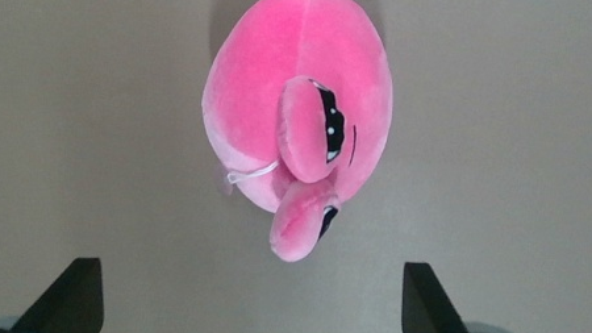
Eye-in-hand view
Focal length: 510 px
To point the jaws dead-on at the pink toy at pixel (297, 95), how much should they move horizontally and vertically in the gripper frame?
right by 1.8 cm, up by 5.2 cm
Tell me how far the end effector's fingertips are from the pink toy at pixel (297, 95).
around 15.7 cm
